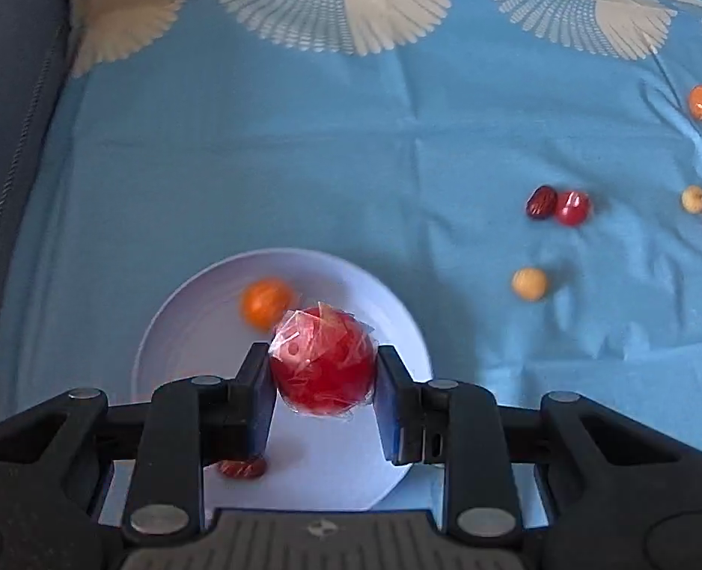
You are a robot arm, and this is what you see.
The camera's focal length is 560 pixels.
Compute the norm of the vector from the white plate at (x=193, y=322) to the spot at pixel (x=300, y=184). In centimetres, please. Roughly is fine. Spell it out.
Fifteen centimetres.
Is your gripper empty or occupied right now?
Occupied
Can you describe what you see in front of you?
My gripper is holding a round red item in clear wrapping above a pale plate on a blue cloth. The plate has an orange round item and a wrinkled dark-red one on it. More small red, tan and orange items are scattered on the cloth to the right.
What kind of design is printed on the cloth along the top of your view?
The cloth has pale, fan-shaped designs printed on it.
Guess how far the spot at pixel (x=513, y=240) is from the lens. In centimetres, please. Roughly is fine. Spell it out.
Forty-five centimetres.
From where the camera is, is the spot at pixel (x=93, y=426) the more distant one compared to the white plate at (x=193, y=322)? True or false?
False.
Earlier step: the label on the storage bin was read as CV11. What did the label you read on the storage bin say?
CV11
